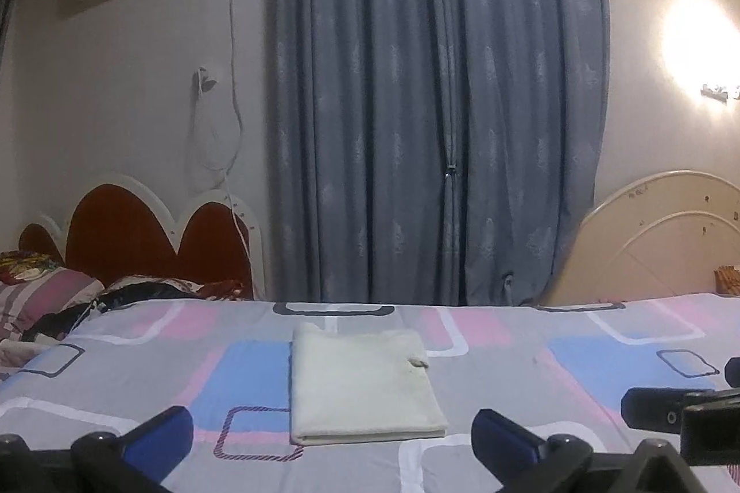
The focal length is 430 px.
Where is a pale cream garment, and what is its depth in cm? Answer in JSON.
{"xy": [361, 388], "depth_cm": 57.5}
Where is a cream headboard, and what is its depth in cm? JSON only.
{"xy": [677, 241], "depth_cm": 151.6}
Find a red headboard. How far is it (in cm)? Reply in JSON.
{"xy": [144, 236], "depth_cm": 174.9}
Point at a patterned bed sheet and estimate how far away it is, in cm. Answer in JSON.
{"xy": [545, 379], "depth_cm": 63.7}
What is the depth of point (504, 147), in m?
1.469
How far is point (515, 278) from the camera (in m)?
1.587
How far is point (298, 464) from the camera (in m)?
0.497
